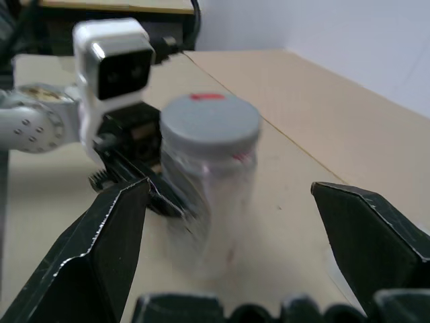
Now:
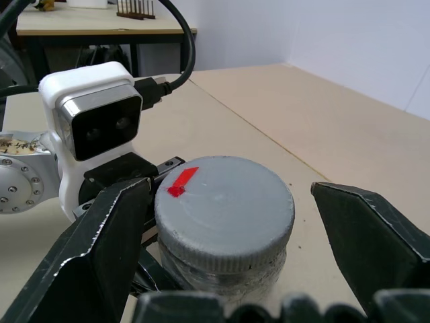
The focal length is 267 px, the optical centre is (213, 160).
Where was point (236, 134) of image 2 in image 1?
hidden
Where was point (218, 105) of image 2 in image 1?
[216, 84]
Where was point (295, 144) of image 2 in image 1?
[285, 122]
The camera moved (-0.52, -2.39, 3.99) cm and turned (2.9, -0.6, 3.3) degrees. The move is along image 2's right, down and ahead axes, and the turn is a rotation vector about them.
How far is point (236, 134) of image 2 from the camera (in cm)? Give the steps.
Same point in image 1: hidden, so can't triangulate
Depth by eye ≈ 45.1 cm
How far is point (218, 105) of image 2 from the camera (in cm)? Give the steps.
Same point in image 1: (216, 84)
Lens distortion: small
With the camera's turn undone = (216, 84) rotated by (-2.9, 0.6, -3.3) degrees = (215, 98)
Parallax in y = 98 - 105 = -7 px, too small to triangulate
Depth by eye ≈ 54.7 cm
